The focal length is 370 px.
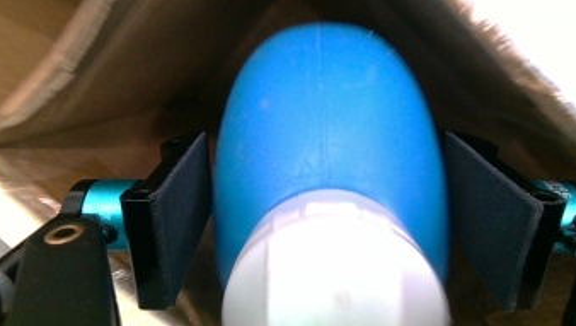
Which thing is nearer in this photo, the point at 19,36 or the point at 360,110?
the point at 360,110

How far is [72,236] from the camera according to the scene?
0.066 metres

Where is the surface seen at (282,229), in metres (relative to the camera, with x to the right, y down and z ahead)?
(-0.001, 0.011, 0.062)

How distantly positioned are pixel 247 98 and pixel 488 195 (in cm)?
5.9

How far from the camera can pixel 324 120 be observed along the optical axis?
3.21 inches

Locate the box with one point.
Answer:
(58,38)

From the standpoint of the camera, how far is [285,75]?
0.288 feet

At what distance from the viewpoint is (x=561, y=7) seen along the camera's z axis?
21.3 centimetres

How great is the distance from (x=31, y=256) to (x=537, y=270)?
0.299ft

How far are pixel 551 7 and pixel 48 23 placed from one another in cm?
26.6

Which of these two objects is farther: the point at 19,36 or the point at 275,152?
the point at 19,36

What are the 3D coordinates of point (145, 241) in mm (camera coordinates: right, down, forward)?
(-28, 15, 73)

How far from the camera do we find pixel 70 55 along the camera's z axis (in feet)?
0.316

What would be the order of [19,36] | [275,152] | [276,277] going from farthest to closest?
1. [19,36]
2. [275,152]
3. [276,277]

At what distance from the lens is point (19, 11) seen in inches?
5.52

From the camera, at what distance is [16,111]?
97mm

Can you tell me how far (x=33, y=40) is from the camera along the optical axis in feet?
0.442
